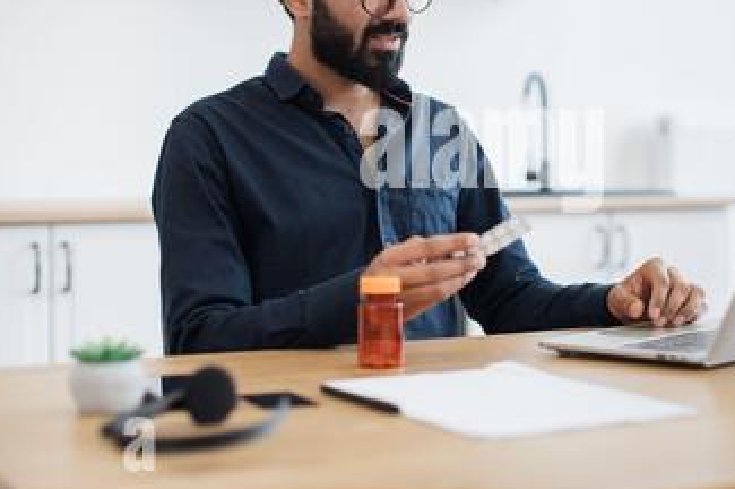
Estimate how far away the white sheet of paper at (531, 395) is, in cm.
134.5
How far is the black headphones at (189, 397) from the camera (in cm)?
121.9
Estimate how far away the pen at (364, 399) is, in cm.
135.4
